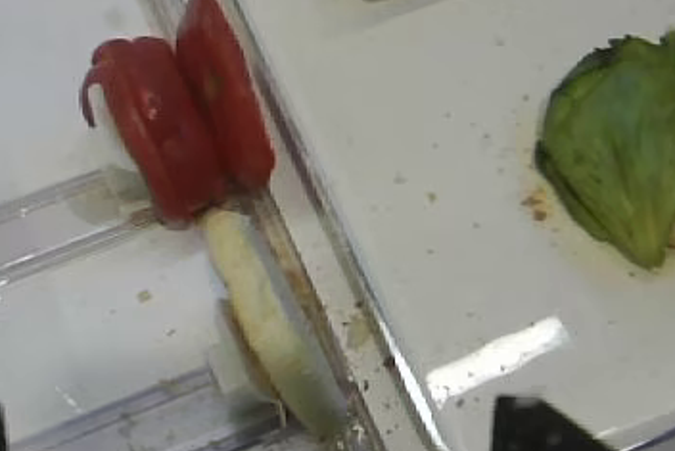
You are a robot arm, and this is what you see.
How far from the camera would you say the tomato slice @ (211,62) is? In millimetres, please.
359 mm
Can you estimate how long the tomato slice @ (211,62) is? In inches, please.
3.1 in
